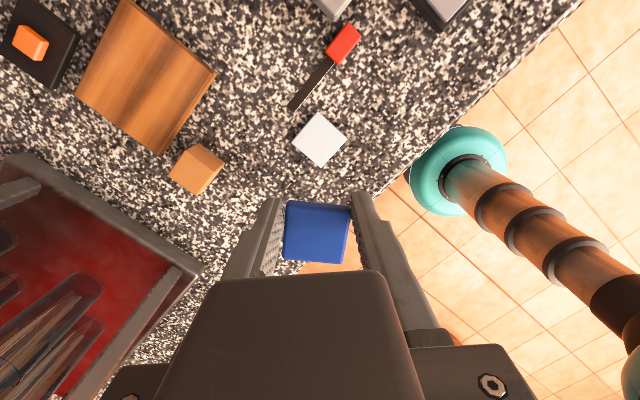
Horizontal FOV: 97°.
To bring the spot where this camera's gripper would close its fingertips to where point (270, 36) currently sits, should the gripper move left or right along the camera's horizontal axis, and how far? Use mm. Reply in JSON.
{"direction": "left", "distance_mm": 64}

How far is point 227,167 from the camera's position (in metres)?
0.449

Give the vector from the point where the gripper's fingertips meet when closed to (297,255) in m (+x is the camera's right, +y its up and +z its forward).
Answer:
(-0.012, -0.029, 0.003)

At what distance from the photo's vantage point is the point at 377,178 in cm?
45.4

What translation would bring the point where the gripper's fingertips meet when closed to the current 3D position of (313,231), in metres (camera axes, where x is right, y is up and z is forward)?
(-0.002, -0.014, -0.004)

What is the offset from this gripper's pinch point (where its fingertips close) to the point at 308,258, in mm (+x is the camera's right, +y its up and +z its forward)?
(-5, -31, 4)

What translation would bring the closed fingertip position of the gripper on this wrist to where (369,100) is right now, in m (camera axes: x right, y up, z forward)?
(0.073, 0.147, 0.237)

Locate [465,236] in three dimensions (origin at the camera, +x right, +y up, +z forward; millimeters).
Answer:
(822, -206, 1603)

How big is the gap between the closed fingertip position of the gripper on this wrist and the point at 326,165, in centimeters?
28.4

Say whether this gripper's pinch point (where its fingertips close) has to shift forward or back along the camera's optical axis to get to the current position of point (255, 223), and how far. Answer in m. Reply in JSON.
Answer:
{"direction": "back", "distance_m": 0.031}

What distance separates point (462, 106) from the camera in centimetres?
40.8

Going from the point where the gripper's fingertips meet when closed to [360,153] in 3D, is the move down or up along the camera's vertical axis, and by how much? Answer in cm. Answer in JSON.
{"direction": "up", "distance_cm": 7.6}

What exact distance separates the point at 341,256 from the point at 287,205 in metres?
0.046

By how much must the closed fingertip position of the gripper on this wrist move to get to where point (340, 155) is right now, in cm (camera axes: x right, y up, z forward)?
(3.4, 7.3, 27.1)

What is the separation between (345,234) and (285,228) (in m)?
0.035

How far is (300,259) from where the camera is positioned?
173 mm

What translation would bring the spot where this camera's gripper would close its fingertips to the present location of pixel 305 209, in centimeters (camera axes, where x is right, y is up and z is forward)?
(-0.6, -0.1, -0.9)

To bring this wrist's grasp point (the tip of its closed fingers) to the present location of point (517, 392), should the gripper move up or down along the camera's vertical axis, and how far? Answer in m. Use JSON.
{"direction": "down", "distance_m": 0.029}

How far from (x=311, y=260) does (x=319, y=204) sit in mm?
36

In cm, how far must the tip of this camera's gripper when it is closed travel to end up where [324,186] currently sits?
29.3
